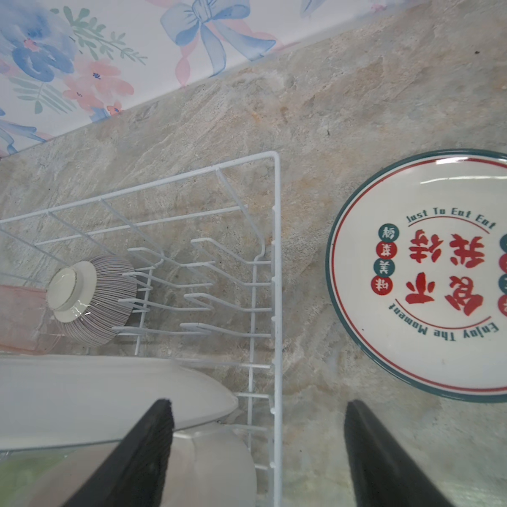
left shift needed to align gripper with the dish rack at (276,263)? Answer yes or no.
No

Measured only along the gripper's pointing direction, how far away from the fingertips is the dish rack at (276,263)?
4.4 in

